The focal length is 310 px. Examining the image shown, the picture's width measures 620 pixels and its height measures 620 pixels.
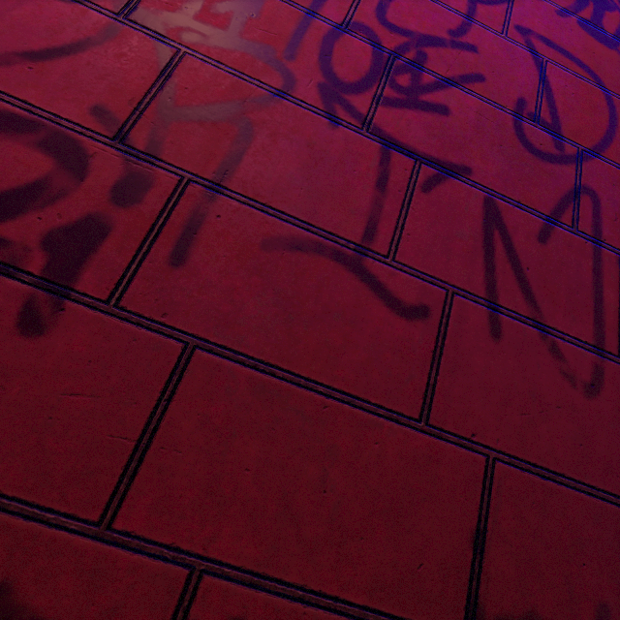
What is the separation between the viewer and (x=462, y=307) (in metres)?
1.12

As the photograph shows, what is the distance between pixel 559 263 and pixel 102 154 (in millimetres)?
1739

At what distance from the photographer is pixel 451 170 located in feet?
4.22

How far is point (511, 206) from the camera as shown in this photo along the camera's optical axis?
1300mm

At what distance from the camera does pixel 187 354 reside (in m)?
0.89

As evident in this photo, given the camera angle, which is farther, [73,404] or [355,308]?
[355,308]

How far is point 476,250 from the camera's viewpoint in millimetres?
1200

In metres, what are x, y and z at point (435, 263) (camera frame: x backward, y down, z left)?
(-1.15, -0.17, -0.46)

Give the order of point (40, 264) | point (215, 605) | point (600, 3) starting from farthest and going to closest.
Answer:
1. point (600, 3)
2. point (40, 264)
3. point (215, 605)

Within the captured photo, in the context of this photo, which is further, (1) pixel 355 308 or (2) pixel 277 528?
(1) pixel 355 308

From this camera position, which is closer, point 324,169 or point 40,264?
point 40,264

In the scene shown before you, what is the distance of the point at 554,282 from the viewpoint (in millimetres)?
1238

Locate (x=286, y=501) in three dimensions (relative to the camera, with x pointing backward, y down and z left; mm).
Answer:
(-842, 520, 64)

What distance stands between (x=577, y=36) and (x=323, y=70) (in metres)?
1.62

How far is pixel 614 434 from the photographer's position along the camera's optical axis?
1107mm

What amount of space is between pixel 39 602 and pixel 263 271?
0.95 metres

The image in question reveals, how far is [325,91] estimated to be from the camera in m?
1.26

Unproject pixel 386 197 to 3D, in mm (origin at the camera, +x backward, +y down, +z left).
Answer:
(-1181, -430, -290)

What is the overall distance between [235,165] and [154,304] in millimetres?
558

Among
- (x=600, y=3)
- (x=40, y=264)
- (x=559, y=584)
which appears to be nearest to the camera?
(x=40, y=264)

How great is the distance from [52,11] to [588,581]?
2.60 metres

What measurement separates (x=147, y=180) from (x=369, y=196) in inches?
30.2

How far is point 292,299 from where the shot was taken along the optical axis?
100cm
